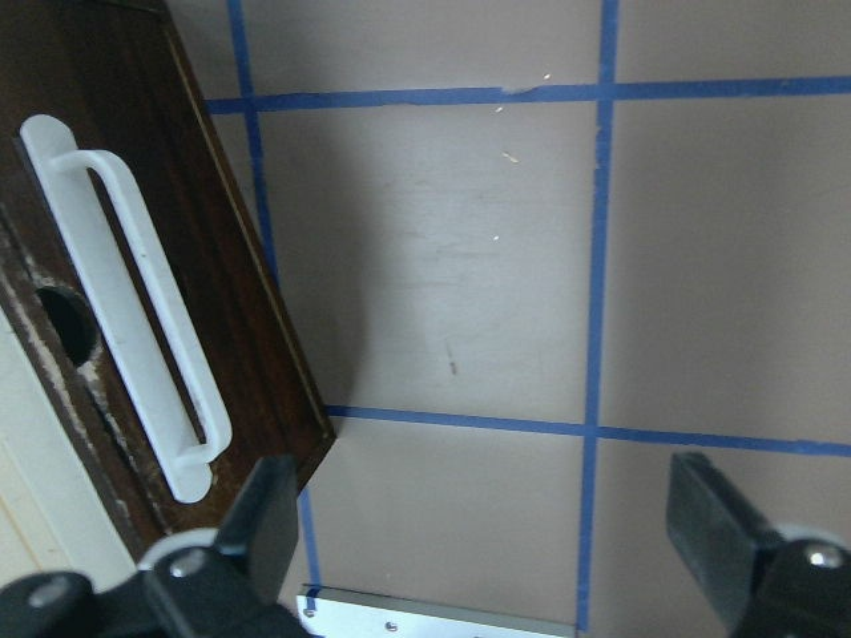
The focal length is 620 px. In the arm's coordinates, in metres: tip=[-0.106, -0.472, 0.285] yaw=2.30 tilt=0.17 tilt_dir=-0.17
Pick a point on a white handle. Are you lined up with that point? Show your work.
White handle: at (60, 165)
Where the gripper would land: (518, 247)
Gap right in the picture ≈ -0.206 m
Gap up in the picture ≈ 0.067 m
Picture right, in the arm's axes = (cos(yaw), sin(yaw)) = (cos(2.30), sin(2.30)) = (-0.666, 0.746)
Picture up, in the arm's axes = (-sin(yaw), cos(yaw)) = (-0.746, -0.666)
Move = gap right × picture right + gap up × picture up = -0.206 × (-0.666, 0.746) + 0.067 × (-0.746, -0.666) = (0.087, -0.198) m
New position = tip + move = (-0.106, -0.472) + (0.087, -0.198) = (-0.019, -0.670) m
Distance to move = √(0.087² + (-0.198)²) = 0.216 m
Lined up (within 0.02 m)? 0.216 ≥ 0.02, so no
